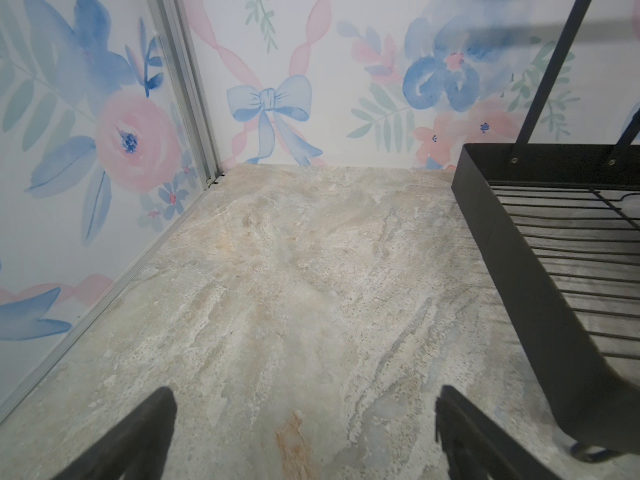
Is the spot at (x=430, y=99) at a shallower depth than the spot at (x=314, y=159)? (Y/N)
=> Y
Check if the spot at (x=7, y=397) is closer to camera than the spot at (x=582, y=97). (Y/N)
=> Y
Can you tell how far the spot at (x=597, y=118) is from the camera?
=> 38.8 centimetres
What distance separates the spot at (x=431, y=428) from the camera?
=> 16.4 centimetres
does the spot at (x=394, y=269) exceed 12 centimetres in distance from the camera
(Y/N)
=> Y
